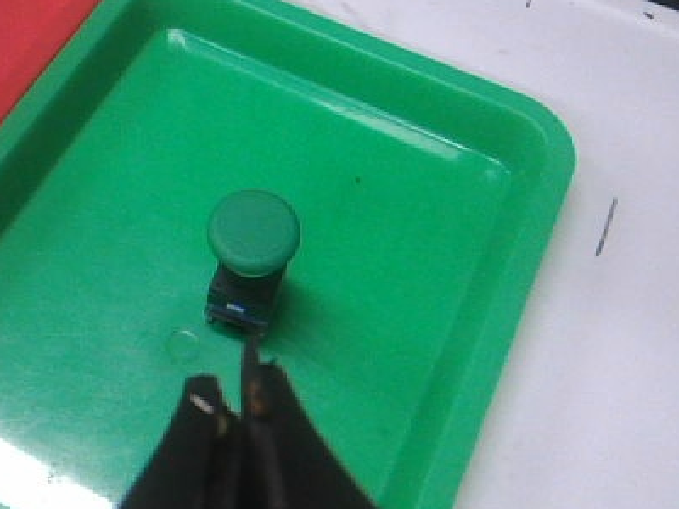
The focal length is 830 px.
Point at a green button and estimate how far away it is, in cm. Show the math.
Pixel: (252, 224)
Edge pixels: (207, 233), (299, 233)
Span in pixels = 299 - 207 = 92 px
Real span: about 3.7 cm
Depth = focal length * real span / span in pixels = 830 * 3.7 / 92 = 33.4 cm
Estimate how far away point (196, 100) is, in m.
0.46
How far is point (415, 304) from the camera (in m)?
0.40
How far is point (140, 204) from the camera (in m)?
0.42
